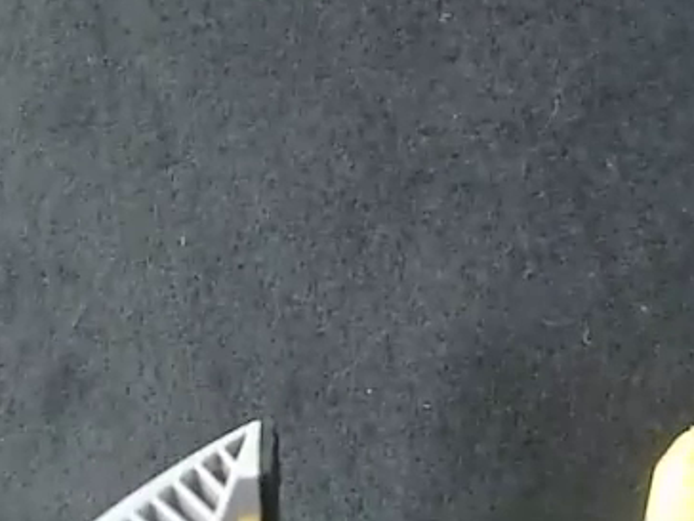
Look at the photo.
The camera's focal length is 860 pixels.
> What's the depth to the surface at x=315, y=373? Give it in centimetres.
Roughly 17 centimetres.
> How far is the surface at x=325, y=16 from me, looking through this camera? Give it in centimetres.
Roughly 19 centimetres.
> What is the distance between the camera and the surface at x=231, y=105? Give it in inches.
Roughly 8 inches.
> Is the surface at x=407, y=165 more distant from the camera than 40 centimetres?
No.
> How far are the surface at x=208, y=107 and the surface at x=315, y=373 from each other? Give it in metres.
Roughly 0.07 metres.
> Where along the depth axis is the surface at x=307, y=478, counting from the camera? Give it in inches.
Roughly 6 inches.
